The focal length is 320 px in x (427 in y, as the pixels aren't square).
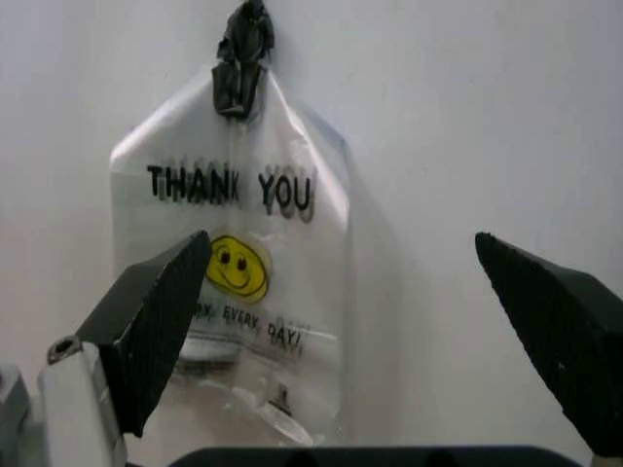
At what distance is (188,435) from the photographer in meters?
0.510

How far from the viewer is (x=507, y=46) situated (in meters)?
0.377

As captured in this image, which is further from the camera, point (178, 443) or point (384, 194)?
point (178, 443)

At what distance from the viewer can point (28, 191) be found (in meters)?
0.521

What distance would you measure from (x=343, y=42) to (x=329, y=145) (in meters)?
0.103

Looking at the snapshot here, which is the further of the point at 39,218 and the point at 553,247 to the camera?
the point at 39,218

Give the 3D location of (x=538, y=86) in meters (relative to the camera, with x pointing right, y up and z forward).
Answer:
(0.275, 0.134, 0.377)

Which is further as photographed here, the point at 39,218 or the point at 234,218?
the point at 39,218

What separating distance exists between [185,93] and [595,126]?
0.503 m

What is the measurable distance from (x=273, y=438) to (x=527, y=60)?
0.476 meters

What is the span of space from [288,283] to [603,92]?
407mm

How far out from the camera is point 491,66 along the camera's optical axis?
0.383 metres

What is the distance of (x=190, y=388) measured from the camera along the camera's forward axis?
18.08 inches

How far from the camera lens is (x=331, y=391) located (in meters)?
0.384

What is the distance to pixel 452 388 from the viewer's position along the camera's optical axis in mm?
446

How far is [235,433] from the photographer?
47.8 centimetres

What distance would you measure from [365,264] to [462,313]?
14.0 centimetres

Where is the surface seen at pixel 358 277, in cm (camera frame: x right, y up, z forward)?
(7.0, -4.4, 44.5)

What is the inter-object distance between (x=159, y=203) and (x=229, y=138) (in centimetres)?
11.2

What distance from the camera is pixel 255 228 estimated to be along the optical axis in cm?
42.3

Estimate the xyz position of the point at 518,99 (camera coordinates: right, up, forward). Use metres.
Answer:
(0.255, 0.123, 0.383)
